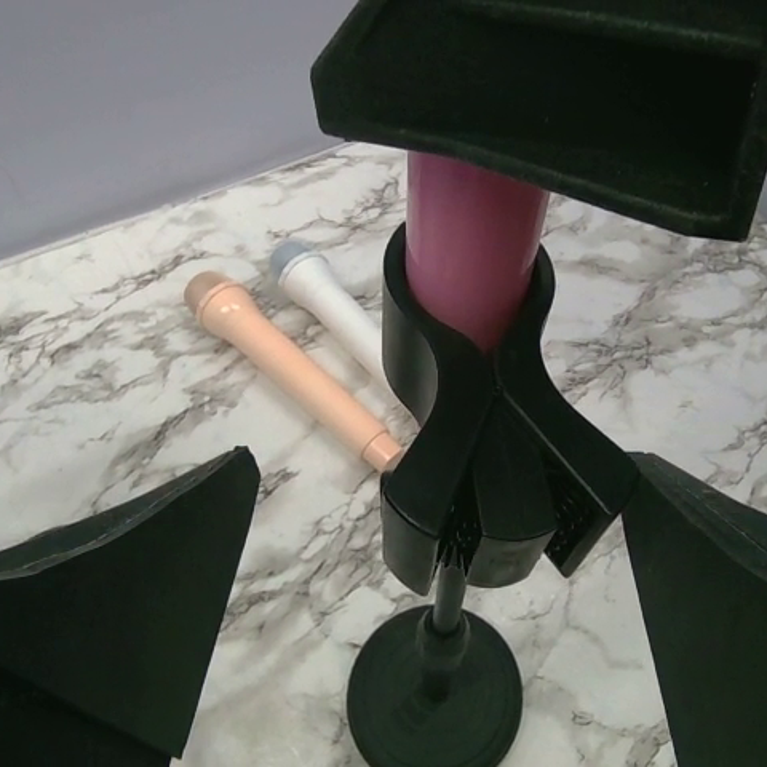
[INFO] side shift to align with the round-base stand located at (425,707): Left 2 centimetres.
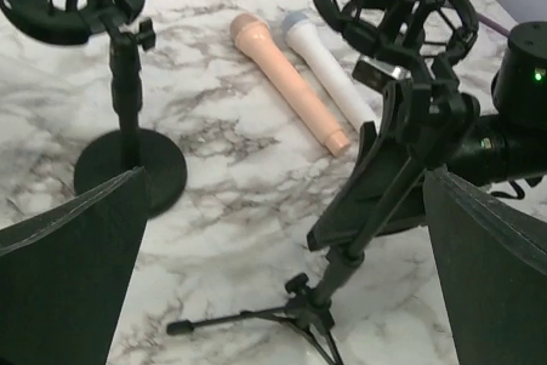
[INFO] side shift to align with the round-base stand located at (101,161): Left 20 centimetres.
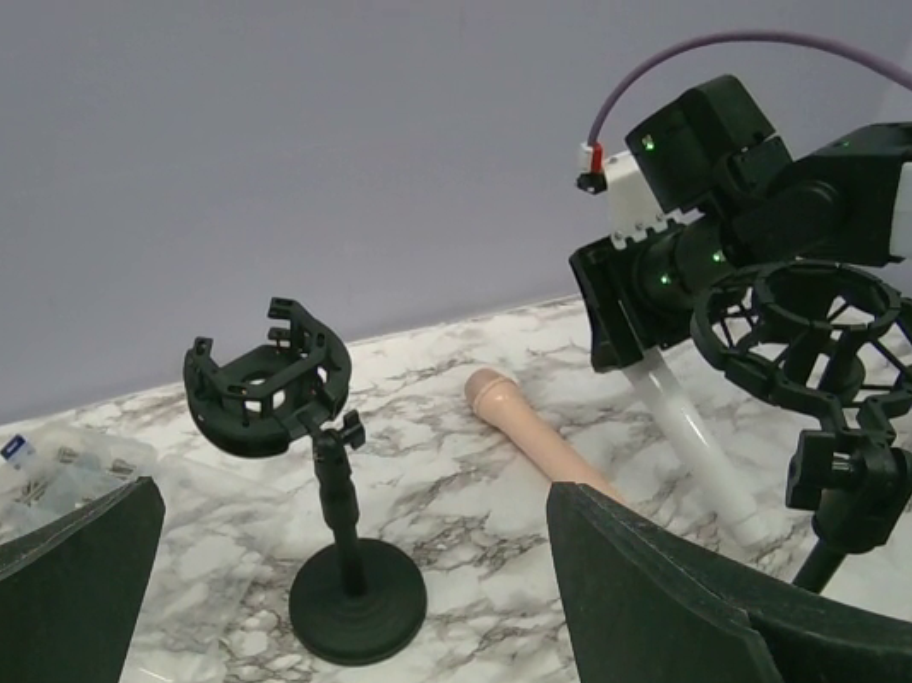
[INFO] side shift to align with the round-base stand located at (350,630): Left 2 centimetres.
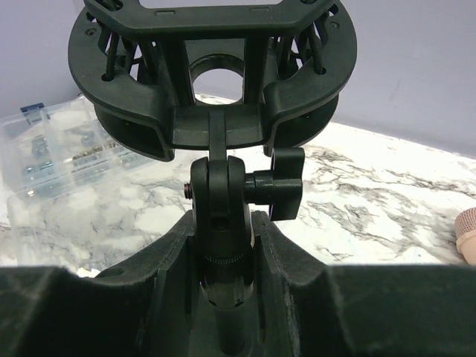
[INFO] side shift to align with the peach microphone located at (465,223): Right 22 centimetres.
